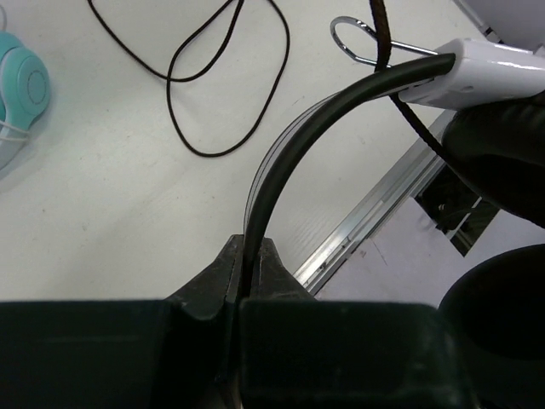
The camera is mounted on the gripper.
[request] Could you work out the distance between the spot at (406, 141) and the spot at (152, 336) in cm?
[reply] 50 cm
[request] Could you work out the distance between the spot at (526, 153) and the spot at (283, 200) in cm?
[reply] 31 cm
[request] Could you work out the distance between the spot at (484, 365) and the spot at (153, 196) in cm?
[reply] 34 cm
